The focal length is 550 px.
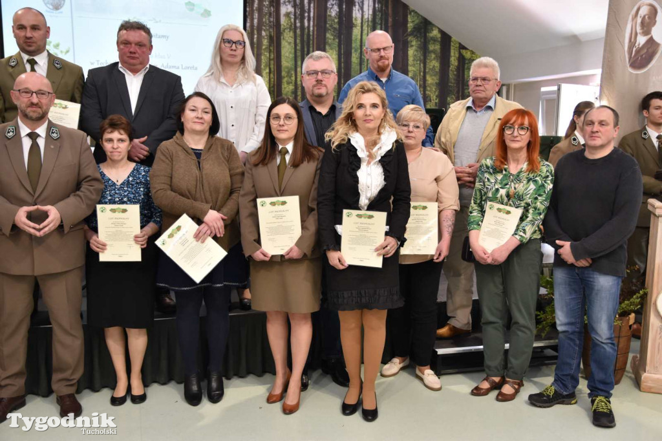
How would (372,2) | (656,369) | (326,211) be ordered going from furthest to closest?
(372,2), (656,369), (326,211)

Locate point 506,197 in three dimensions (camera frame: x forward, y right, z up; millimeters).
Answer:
(2826, 906, 118)

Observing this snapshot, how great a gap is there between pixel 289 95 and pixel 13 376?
6.35 metres

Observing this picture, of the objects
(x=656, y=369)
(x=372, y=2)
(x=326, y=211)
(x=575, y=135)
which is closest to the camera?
(x=326, y=211)

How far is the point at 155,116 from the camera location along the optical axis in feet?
10.7

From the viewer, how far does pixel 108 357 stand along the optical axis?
10.2 feet

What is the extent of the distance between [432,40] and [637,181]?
7451mm

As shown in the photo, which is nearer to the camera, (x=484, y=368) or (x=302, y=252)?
(x=302, y=252)

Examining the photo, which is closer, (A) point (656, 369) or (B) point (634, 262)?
(A) point (656, 369)

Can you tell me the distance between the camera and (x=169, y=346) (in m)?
3.21

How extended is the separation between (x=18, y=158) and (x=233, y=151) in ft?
3.35

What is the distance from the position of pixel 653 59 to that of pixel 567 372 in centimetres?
258

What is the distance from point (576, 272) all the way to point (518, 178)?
22.4 inches

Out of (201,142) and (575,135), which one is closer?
(201,142)

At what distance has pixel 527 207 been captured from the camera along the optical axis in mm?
2797

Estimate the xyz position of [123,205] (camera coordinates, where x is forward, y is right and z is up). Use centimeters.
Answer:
(274, -104, 8)

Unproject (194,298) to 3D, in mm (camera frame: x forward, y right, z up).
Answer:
(2854, -713, -406)

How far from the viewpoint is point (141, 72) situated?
10.8ft

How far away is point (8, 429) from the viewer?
2.69 meters

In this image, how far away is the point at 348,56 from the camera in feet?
29.2

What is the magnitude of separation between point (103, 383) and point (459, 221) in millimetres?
2305

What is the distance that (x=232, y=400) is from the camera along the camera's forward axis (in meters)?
3.03

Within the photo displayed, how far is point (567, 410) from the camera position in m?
2.92
